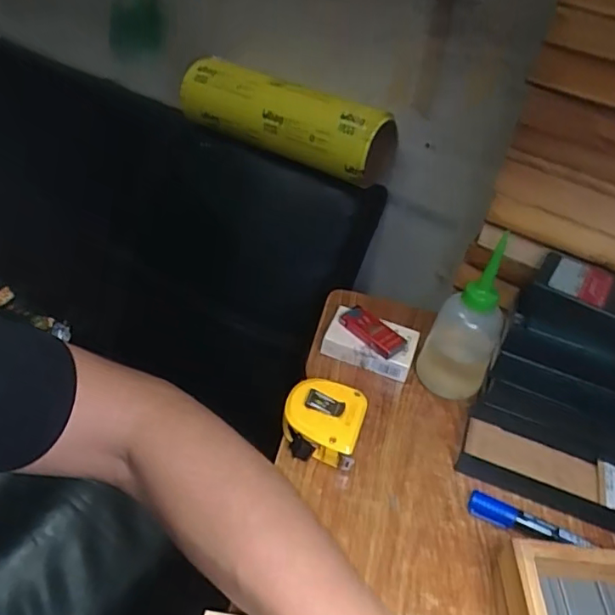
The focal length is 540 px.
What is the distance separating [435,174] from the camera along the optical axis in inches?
28.78

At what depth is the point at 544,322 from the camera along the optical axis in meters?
0.438

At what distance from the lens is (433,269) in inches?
31.91

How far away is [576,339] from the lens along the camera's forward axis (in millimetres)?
425

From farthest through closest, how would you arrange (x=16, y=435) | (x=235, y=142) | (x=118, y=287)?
(x=118, y=287) > (x=235, y=142) > (x=16, y=435)

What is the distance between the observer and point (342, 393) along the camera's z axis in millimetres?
477

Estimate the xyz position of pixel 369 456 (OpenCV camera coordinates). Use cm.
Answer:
(5.4, 12.8, 46.4)

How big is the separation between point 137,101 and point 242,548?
0.896 m

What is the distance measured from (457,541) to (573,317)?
0.195 metres

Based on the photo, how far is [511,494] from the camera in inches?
17.81

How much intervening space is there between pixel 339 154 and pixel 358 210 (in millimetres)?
81

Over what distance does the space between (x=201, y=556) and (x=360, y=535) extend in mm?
149

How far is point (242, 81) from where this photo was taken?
73.2cm

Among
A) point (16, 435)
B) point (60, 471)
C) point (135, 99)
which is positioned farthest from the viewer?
point (135, 99)

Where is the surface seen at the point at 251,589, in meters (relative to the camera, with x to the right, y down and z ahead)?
(-0.030, 0.152, 0.291)

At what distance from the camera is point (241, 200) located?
0.880m

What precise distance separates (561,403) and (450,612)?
19.5 cm

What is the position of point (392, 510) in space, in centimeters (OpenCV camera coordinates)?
(6.7, 16.0, 42.7)

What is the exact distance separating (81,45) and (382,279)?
2.334ft

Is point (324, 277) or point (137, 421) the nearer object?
point (137, 421)

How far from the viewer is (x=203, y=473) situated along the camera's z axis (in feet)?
1.014

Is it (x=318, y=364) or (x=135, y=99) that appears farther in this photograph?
(x=135, y=99)

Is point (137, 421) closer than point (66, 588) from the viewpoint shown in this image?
Yes
